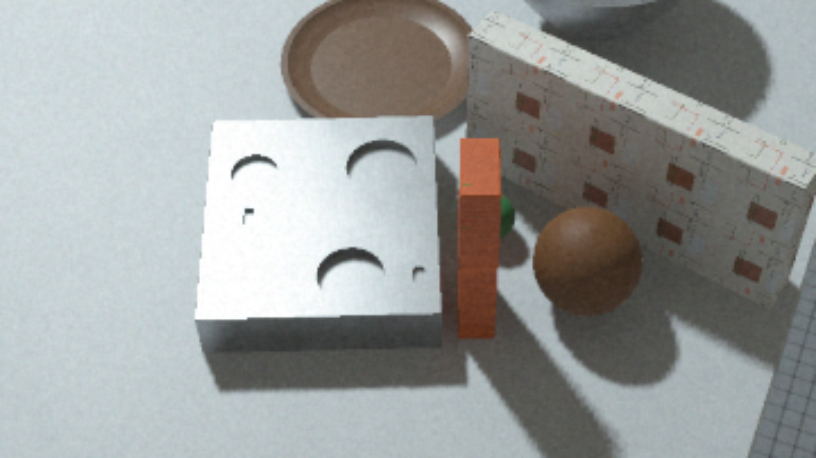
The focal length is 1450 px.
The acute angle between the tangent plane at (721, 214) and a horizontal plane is 90°.
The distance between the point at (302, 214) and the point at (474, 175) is 15.8 cm.
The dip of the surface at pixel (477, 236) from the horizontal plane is 90°.
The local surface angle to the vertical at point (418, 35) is 89°.
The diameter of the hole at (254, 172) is 3.1 cm.
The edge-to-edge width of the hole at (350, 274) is 4.2 cm.
